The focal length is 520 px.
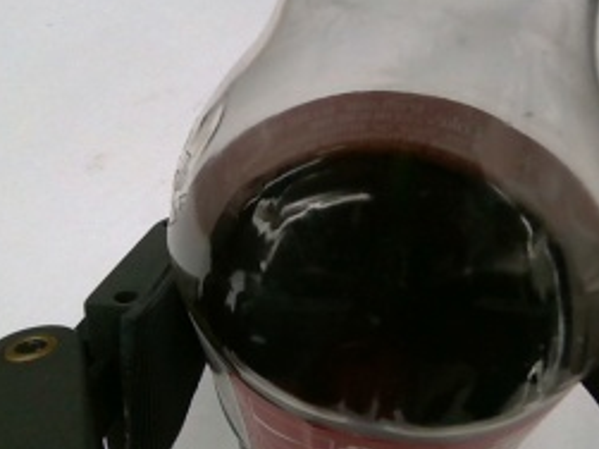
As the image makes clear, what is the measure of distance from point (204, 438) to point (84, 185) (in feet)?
0.413

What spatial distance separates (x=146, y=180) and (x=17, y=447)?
0.191 meters

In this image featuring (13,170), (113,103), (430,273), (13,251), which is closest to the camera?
(430,273)

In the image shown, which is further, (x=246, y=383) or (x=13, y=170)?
(x=13, y=170)

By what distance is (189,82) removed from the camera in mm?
280

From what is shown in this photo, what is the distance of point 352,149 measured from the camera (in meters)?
0.067

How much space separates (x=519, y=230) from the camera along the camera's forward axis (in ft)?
0.212

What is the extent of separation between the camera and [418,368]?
0.208 ft

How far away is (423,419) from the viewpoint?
63mm

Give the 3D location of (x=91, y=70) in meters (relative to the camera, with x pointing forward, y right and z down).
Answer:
(0.285, -0.109, -0.081)

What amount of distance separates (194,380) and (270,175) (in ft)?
0.142

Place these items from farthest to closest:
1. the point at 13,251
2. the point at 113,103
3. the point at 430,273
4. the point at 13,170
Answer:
1. the point at 113,103
2. the point at 13,170
3. the point at 13,251
4. the point at 430,273

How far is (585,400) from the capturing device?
17.5 cm

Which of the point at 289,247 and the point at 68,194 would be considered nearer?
the point at 289,247

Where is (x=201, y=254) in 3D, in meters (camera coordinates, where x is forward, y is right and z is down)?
(0.075, -0.014, 0.004)

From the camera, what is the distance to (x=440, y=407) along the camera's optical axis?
0.063 metres

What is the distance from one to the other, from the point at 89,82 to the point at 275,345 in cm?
25.2

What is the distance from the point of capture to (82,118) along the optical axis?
10.35 inches

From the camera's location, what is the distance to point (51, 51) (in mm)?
295

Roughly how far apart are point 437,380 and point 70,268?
0.182 metres

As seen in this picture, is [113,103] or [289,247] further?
[113,103]

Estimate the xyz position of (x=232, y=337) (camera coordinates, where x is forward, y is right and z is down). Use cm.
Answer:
(7.0, -0.9, 1.5)
